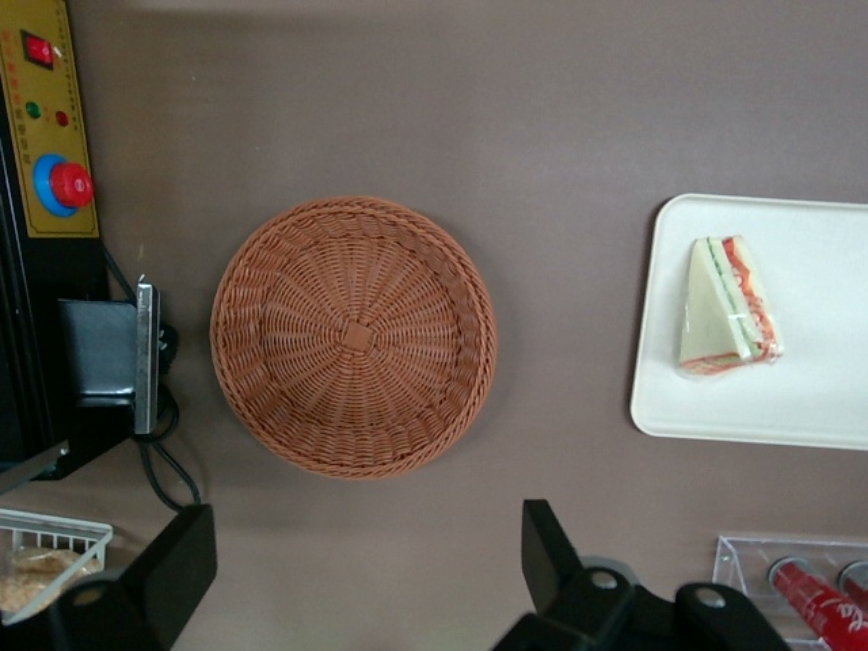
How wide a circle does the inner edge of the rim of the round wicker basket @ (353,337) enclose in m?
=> 0.276 m
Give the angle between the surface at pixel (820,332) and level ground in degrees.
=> 0 deg
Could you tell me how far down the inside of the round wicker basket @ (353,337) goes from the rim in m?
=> 0.045 m
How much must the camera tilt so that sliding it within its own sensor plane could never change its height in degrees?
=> 11 deg
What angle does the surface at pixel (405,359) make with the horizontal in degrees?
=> 1 deg
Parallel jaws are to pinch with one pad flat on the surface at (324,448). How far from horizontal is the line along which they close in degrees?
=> 42 deg
